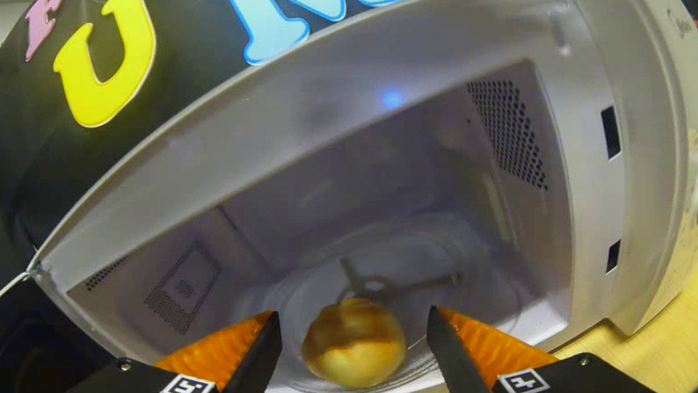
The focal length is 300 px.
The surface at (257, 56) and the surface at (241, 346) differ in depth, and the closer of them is the surface at (241, 346).
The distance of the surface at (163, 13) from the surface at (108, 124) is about 0.26 metres.
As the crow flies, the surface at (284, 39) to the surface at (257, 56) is 0.05 metres.
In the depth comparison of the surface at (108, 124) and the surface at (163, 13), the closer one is the surface at (163, 13).
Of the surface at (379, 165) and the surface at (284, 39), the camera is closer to the surface at (379, 165).
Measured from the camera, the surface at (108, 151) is 0.43 metres away.
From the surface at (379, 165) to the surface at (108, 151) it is 0.50 metres.
